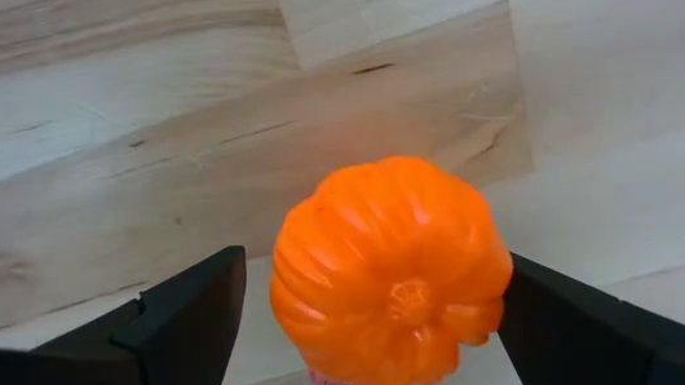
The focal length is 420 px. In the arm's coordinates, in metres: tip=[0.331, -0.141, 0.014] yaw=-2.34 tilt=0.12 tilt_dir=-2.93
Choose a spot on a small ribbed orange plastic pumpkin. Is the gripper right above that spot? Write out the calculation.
Small ribbed orange plastic pumpkin: pixel (392, 273)
Where the gripper would land: (366, 264)
Offset right in the image ≈ 0.000 m
Offset up in the image ≈ 0.015 m (as if seen from straight overhead; perspective puts the point's pixel below the landing spot)
Image right, in the arm's axes = (cos(yaw), sin(yaw)) = (cos(-2.34), sin(-2.34)) = (-0.696, -0.718)
Image up, in the arm's axes = (-sin(yaw), cos(yaw)) = (0.718, -0.696)
Move = offset right × image right + offset up × image up = 0.000 × (-0.696, -0.718) + 0.015 × (0.718, -0.696) = (0.011, -0.010) m
Target = tip + move = (0.331, -0.141) + (0.011, -0.010) = (0.342, -0.151) m
Length of the move = √(0.011² + (-0.010)²) = 0.015 m
Lined up (within 0.02 m)? 0.015 < 0.02, so yes
